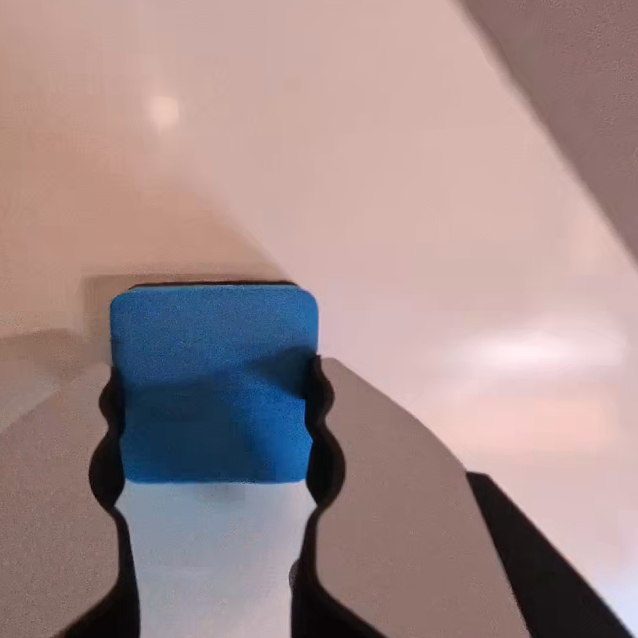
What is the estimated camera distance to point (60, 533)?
71 mm

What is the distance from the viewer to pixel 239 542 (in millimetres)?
159

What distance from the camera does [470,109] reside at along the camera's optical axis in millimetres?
159

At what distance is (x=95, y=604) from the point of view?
0.199ft

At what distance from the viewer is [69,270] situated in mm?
144

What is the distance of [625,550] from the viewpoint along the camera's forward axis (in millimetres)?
179

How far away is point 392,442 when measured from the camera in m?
0.102

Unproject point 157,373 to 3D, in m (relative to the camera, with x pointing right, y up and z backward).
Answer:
(-0.041, -0.014, -0.129)

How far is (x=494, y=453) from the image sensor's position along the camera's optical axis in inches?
6.66

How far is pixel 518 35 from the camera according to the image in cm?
15.9
